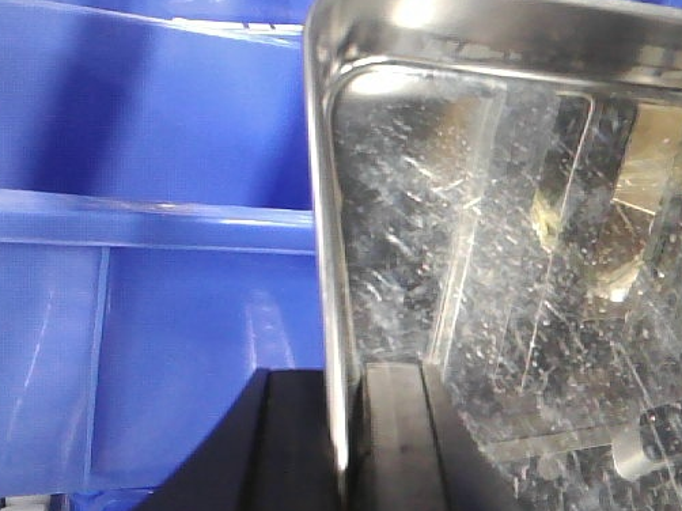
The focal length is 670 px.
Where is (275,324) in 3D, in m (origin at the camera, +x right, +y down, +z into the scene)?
(-0.031, 0.032, 0.317)

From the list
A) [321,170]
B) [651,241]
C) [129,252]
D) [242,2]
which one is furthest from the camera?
[242,2]

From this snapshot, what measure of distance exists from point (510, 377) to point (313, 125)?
3.27 inches

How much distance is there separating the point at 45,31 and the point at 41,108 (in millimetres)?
63

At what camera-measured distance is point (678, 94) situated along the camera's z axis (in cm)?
24.6

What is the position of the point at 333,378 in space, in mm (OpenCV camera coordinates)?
(-1, 19, 104)

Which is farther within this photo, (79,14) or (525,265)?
(79,14)

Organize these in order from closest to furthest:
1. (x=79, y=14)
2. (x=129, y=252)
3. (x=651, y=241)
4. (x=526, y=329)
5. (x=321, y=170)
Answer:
1. (x=321, y=170)
2. (x=526, y=329)
3. (x=651, y=241)
4. (x=129, y=252)
5. (x=79, y=14)

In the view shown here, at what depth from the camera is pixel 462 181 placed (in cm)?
19.9

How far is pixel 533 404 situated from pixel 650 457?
35 millimetres

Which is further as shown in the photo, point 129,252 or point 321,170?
point 129,252

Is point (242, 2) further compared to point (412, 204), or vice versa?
point (242, 2)

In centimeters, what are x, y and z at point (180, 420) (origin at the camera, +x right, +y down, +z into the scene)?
(-7.9, 8.1, 33.6)

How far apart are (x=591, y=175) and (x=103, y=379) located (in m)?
0.226

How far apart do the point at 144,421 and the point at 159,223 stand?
0.372 feet

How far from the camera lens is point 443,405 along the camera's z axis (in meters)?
0.100

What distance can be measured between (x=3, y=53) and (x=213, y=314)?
1.106ft

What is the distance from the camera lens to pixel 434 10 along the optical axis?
215 millimetres

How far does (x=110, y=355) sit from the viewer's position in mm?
304

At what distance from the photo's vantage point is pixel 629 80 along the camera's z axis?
0.783ft

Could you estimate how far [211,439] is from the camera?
90mm

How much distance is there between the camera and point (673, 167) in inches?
9.44

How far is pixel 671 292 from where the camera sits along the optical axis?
217mm
